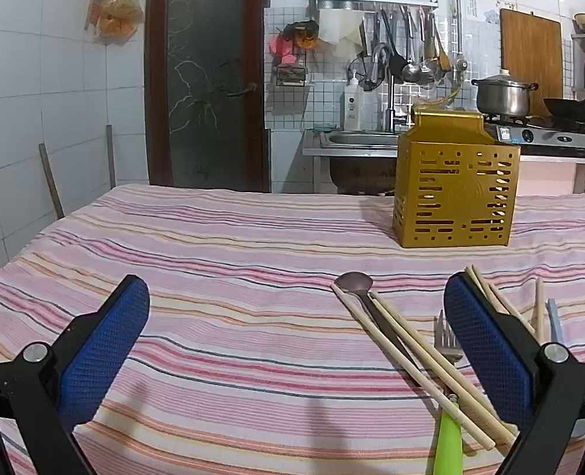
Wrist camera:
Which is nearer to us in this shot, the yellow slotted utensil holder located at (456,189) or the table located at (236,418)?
The table.

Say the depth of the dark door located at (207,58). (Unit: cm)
Around 157.1 cm.

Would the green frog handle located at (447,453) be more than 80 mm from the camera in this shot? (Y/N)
Y.

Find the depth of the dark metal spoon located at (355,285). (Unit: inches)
Around 13.5 in.

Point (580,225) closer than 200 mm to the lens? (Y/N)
N.

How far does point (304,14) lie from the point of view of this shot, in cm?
Around 144.2 cm.

